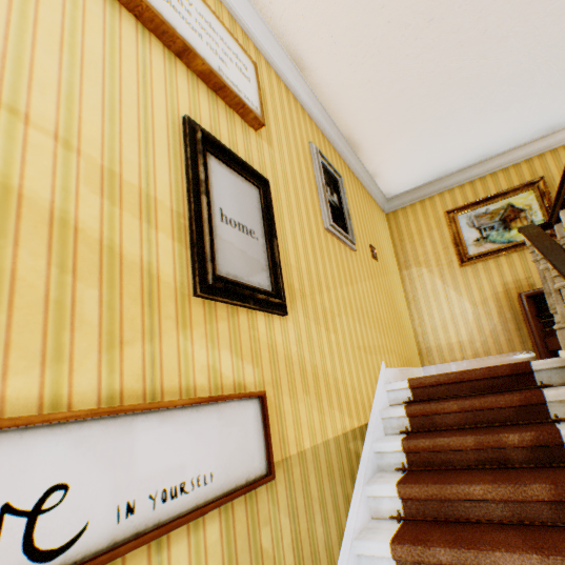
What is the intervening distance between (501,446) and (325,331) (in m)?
1.49

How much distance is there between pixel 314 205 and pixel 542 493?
269 centimetres

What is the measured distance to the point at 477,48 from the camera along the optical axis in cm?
358

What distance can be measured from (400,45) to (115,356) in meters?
3.90

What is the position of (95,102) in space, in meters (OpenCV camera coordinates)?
(-0.75, -0.72, 1.44)

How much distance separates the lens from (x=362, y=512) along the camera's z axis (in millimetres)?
2273

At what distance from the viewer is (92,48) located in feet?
4.95

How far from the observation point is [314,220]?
310 centimetres

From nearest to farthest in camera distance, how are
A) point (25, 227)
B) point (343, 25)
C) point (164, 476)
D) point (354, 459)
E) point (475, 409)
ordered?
point (25, 227)
point (164, 476)
point (354, 459)
point (475, 409)
point (343, 25)

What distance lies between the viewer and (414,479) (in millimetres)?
2296

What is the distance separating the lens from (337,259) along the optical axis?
3336 millimetres

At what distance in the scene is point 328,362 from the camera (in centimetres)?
253

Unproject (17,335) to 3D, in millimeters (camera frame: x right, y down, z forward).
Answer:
(-730, 148, 961)

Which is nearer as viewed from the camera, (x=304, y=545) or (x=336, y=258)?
(x=304, y=545)

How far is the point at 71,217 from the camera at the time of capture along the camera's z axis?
120 cm

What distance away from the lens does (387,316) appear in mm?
4384

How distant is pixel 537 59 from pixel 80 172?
4.83m

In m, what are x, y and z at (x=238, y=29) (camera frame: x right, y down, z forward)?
(-0.35, -2.03, 2.87)

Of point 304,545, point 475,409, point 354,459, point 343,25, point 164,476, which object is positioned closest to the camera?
point 164,476

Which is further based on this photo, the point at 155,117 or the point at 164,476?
the point at 155,117

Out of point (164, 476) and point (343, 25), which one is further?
point (343, 25)

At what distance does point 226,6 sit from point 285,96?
84 centimetres

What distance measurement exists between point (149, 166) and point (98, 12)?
71 centimetres
